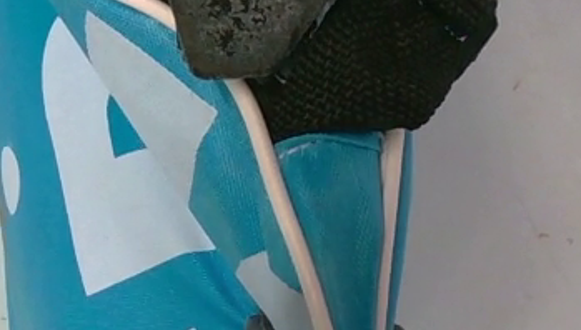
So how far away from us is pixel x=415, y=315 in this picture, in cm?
35.2 cm

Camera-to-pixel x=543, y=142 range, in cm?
41.0 cm

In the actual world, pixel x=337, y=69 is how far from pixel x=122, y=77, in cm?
3.8 cm

